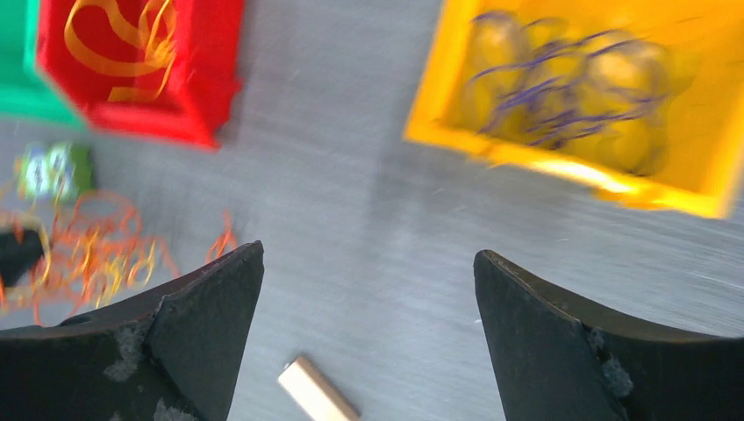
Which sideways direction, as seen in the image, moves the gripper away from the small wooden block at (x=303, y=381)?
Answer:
right
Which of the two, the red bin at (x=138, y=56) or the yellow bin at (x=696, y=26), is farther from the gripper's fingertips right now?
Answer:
the red bin
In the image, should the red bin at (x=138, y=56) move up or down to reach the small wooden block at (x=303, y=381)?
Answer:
down
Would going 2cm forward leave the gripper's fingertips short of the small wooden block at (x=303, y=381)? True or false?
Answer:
false
